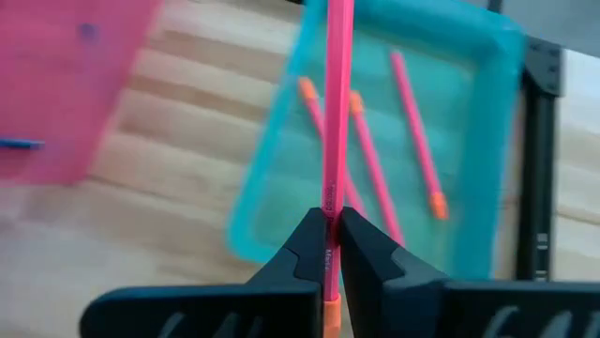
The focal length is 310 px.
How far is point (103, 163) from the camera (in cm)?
27.0
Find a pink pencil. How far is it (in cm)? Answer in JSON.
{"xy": [357, 108], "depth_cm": 30.2}
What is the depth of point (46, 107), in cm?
27.6
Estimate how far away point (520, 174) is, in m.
0.31
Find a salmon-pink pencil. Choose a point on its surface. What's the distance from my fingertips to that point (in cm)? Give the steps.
Where the fingertips would meet: at (334, 221), depth ≈ 10.9 cm
Salmon-pink pencil: at (438, 205), depth ≈ 28.6 cm
Ahead = object depth − fingertip depth = 28.6 − 10.9 = 17.7 cm
Right of the fingertips ≈ 11.4 cm
Down from the fingertips ≈ 1.5 cm
Distance = √(ahead² + right² + down²) = √(17.7² + 11.4² + 1.5²) = 21.1 cm
